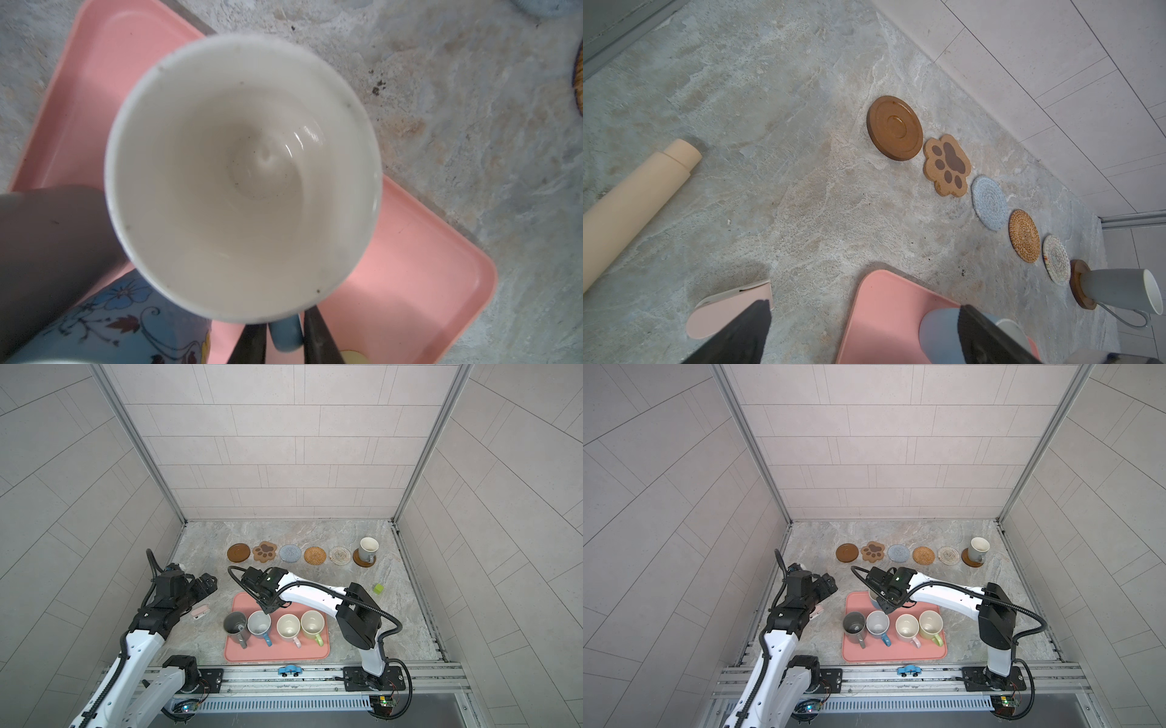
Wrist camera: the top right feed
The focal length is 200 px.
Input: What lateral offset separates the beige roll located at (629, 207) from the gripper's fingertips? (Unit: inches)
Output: 7.6 in to the left.
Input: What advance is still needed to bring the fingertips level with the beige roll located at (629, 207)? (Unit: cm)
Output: 8.0 cm.
